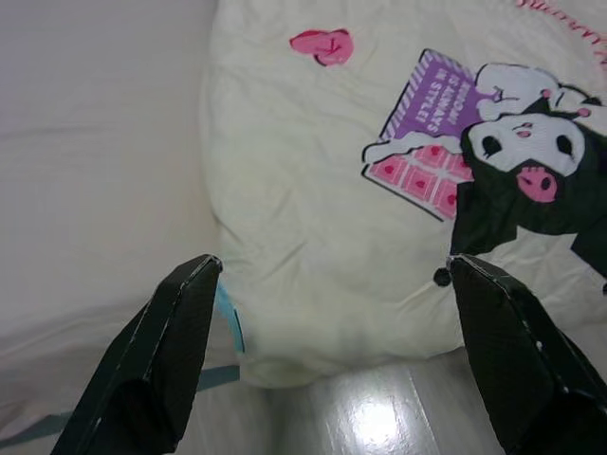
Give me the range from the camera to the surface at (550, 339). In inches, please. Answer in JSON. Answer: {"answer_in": 2.8}
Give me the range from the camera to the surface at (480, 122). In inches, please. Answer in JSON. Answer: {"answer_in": 14.5}
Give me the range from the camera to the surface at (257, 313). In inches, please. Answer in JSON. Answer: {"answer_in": 11.7}
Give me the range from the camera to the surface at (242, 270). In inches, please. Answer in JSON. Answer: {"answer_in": 12.1}
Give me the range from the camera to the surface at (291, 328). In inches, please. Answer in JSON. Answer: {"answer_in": 11.6}
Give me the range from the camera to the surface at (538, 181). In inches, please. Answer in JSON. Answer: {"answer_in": 13.6}
